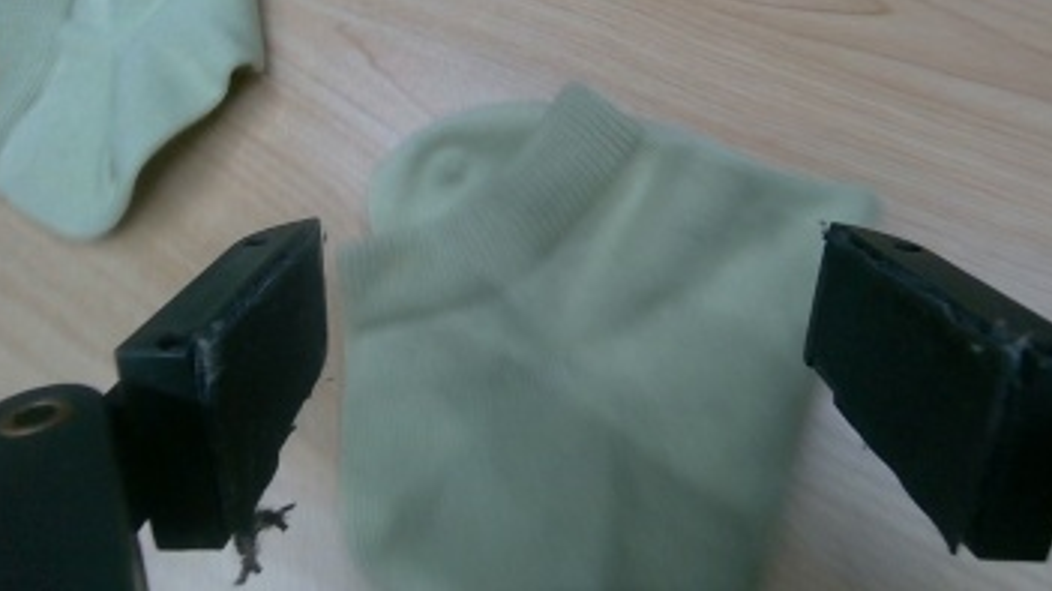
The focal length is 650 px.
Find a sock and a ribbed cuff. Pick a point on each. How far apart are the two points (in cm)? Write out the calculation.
Sock: pixel (579, 271), depth ≈ 13.8 cm
Ribbed cuff: pixel (418, 268), depth ≈ 14.3 cm
Difference in the image plane ≈ 3.5 cm
Depth difference = 14.3 − 13.8 = 0.5 cm
Total distance = √(difference in the image plane² + depth difference²) = √(3.5² + 0.5²) = 3.5 cm
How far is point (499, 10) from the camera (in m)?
0.17
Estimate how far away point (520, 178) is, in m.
0.15
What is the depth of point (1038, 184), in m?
0.14
